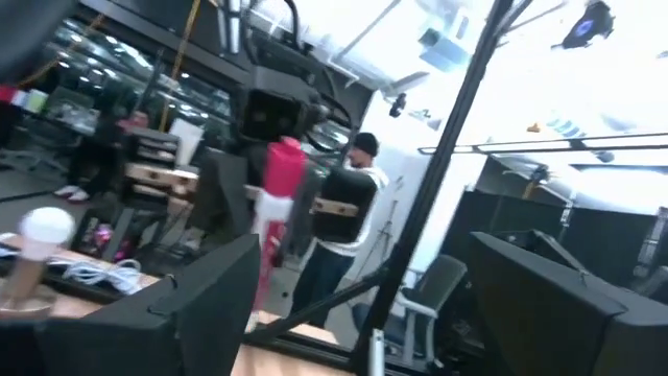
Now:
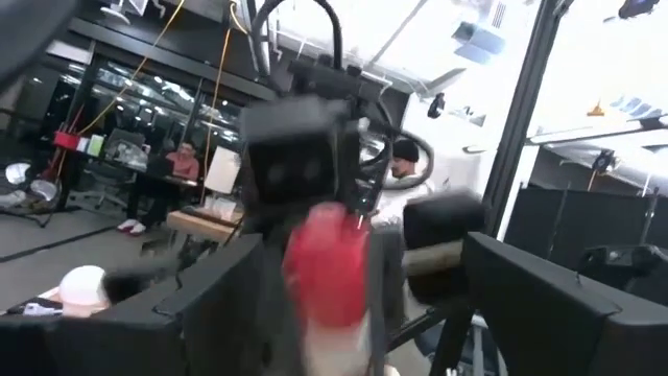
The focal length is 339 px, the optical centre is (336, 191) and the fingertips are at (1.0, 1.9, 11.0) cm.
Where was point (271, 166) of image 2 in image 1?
[255, 111]
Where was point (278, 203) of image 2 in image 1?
[253, 137]
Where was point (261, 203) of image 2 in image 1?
[241, 133]
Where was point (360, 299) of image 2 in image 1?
[295, 189]
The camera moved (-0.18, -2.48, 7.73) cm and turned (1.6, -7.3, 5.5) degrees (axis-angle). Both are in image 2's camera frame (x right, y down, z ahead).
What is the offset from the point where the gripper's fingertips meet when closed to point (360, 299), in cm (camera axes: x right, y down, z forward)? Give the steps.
Same point in image 1: (295, 189)
Lens distortion: small
Corrected for the turn = (295, 189) rotated by (-1.6, 7.3, -5.5) degrees = (339, 200)
Disparity in y = 200 - 299 = -99 px
Pixels from centre = 200 - 191 = 9 px
Depth = (focal length × move down - pixels from centre × move ahead) / disparity = (339 × (-2.48) - 9 × 7.73) / (-99) = (-840.72 - 69.57) / (-99) = -910.29 / (-99) = 9.2 cm
Right of the camera = (x - centre x) × depth / focal length = (360 - 336) × 9.2 / 339 = 0.7 cm
Down from the camera = (y - centre y) × depth / focal length = (299 - 191) × 9.2 / 339 = 2.9 cm
Offset = (right, down, depth) - fingertips = (0.7, 2.9, 9.2) - (1.0, 1.9, 11.0) = (-0.3, 1.0, -1.8) cm
Between the fingers? yes
